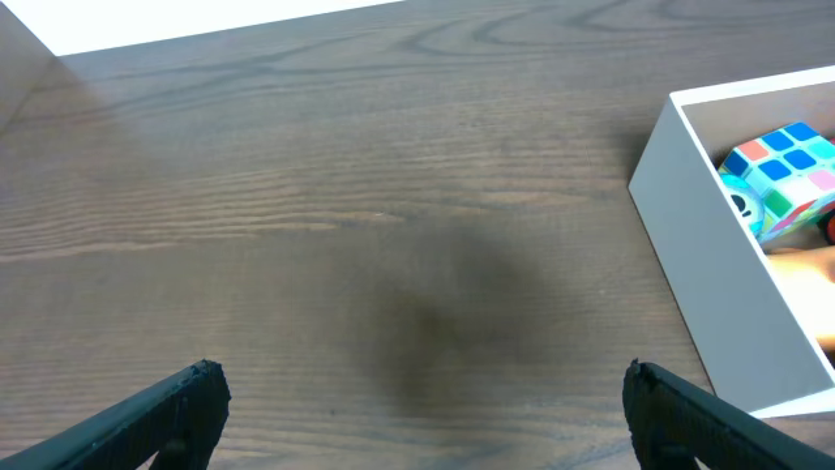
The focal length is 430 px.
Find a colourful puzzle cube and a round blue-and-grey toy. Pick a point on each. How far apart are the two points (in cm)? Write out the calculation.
Colourful puzzle cube: at (784, 162), depth ≈ 28.1 cm
Round blue-and-grey toy: at (746, 200), depth ≈ 27.1 cm
Offset across the image ≈ 4.2 cm
Depth offset = 28.1 - 27.1 = 1.0 cm
Straight-line distance = √(offset across the image² + depth offset²) = √(4.2² + 1.0²) = 4.3 cm
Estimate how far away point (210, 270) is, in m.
0.373
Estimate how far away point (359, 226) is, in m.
0.376
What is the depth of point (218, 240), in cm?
38.9
